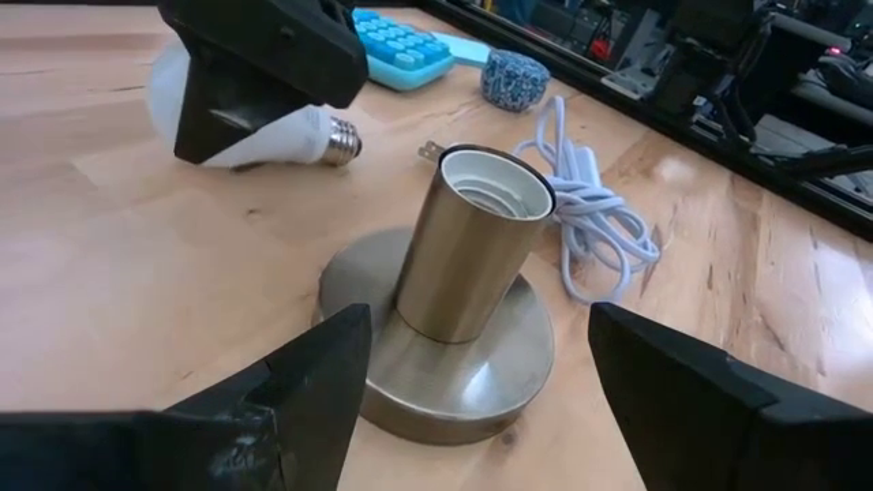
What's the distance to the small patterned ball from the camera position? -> About 0.389 m
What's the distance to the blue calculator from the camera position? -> About 0.360 m
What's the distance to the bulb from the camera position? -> About 0.232 m
